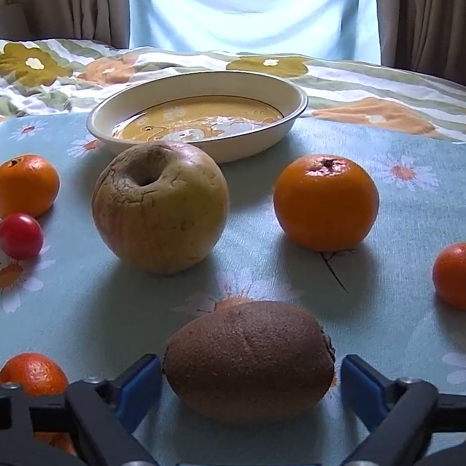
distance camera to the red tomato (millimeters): 205
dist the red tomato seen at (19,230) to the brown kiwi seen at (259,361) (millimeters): 179
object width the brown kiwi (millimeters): 56
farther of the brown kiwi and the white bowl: white bowl
